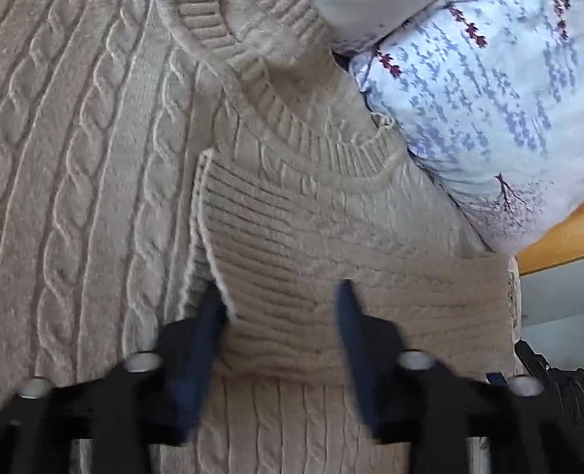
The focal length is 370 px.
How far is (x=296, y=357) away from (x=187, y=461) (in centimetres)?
6.3

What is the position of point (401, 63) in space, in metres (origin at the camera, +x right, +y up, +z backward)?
(0.078, 0.120, -0.232)

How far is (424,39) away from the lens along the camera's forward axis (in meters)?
0.224

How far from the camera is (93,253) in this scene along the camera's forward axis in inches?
4.11

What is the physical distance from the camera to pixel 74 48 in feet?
0.355

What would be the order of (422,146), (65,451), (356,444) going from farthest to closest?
1. (422,146)
2. (356,444)
3. (65,451)

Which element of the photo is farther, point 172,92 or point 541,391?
point 172,92

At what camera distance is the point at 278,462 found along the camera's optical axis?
0.448 feet

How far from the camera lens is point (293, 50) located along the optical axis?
0.602 feet

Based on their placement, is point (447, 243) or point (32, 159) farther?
point (447, 243)

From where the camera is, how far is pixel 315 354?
0.159 m

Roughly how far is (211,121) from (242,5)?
69mm

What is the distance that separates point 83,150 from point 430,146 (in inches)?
10.02

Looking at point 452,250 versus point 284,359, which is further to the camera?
point 452,250

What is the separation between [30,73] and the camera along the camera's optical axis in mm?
94

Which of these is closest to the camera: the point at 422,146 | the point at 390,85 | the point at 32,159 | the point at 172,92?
the point at 32,159

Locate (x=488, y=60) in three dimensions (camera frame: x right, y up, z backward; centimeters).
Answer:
(14.4, 12.4, -22.0)

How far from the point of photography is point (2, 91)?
0.087 metres

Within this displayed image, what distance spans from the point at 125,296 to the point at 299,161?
0.377ft

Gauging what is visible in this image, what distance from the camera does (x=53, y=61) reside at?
10.2 centimetres

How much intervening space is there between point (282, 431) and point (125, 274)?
0.300 ft

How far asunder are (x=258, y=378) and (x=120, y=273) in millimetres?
68

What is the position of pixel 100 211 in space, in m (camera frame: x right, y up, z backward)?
(-0.062, 0.007, -0.109)
